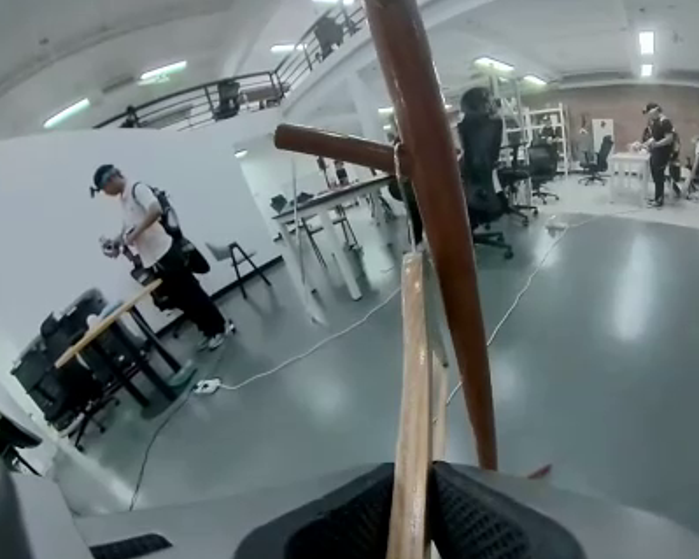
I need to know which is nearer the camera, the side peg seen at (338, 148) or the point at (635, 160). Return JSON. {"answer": "side peg seen at (338, 148)"}
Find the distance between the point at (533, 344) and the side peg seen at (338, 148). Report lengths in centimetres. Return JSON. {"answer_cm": 119.9}
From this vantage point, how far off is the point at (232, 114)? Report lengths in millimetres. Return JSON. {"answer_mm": 5450}
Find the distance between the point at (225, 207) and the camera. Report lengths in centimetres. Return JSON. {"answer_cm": 400.8}
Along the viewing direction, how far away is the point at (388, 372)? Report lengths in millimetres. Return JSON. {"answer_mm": 1212}
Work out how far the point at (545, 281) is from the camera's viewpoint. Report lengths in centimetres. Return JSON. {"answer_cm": 136.9}
